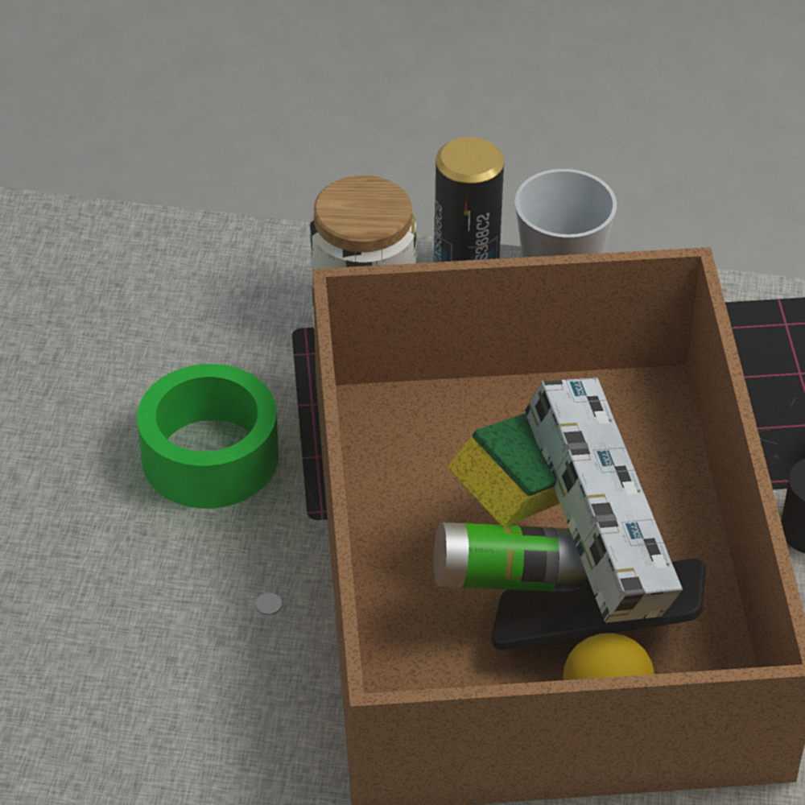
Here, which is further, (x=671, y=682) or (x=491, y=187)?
(x=491, y=187)

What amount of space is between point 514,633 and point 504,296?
11.16 inches

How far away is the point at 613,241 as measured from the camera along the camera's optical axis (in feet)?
9.789

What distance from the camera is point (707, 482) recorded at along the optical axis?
1778mm

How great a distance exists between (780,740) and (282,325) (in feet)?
1.828

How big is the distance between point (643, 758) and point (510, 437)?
24.2cm

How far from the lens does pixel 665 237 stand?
2.989 meters

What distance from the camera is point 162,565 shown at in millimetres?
1725

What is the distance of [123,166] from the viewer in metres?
3.078

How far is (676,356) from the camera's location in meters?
1.854

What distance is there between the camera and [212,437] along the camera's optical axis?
5.942ft

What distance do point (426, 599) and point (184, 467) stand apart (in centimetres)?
20.2

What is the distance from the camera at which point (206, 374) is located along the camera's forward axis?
5.873ft

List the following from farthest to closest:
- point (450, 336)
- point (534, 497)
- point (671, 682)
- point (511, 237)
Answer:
point (511, 237)
point (450, 336)
point (534, 497)
point (671, 682)

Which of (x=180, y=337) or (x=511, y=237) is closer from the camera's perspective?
(x=180, y=337)

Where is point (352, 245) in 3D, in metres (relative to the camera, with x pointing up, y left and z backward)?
(0.117, 0.037, -1.779)

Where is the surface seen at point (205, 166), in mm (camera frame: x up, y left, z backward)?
(307, 255, -3079)
